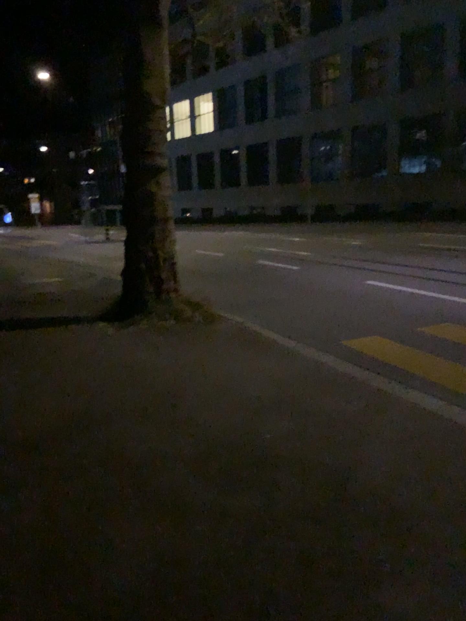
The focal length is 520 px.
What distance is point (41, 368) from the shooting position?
4.97m

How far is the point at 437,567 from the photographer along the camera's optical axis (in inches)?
87.4

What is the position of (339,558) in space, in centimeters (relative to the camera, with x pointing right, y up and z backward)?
(47, -112, -229)

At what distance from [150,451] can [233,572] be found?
1.24m

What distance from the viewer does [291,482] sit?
293cm

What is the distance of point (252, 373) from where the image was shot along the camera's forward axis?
4.84m

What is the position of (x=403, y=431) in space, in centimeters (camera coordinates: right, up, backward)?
(118, -89, -360)

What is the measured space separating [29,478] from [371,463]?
2.02 metres

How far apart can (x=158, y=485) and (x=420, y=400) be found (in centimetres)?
234

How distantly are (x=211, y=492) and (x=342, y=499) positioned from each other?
70cm

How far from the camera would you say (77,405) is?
161 inches

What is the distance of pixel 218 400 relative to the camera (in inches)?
165

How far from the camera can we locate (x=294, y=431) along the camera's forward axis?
142 inches

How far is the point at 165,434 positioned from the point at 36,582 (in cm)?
148

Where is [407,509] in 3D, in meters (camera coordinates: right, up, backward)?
(0.90, -1.05, -2.65)

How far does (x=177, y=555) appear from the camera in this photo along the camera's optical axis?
7.57 ft

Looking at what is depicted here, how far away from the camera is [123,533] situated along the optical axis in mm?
2461
